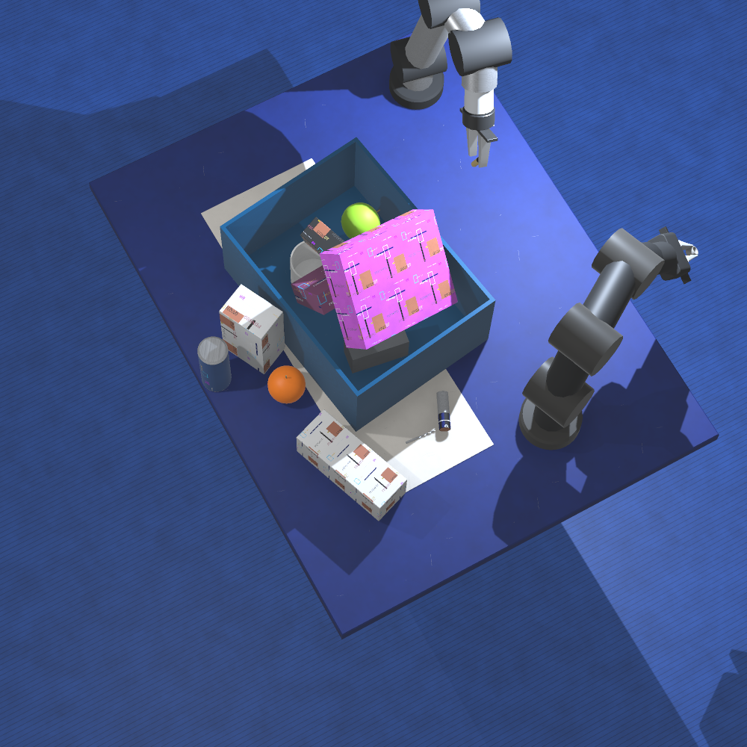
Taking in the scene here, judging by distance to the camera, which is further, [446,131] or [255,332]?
[446,131]

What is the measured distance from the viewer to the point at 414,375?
3405mm

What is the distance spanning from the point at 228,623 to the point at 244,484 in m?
0.323

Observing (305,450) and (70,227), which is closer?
(305,450)

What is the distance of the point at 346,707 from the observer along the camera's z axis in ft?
13.758

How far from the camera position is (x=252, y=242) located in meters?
3.535

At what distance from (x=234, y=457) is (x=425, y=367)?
3.587 feet

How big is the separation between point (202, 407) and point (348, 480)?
1168mm

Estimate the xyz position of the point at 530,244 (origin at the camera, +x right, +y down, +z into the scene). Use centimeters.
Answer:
(29.1, -23.8, 359.7)

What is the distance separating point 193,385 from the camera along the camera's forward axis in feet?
14.660

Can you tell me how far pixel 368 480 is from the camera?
3.340m

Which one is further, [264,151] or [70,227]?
[70,227]

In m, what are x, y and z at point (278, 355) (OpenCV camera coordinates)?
(-0.171, -0.033, 3.492)

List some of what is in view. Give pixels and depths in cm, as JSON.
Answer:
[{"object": "box", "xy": [351, 465], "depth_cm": 335.0}]

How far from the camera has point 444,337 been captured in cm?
334.1

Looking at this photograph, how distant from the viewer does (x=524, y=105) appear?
4.769 meters

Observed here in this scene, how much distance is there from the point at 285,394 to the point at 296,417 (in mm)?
58

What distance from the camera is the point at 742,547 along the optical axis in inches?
171.26
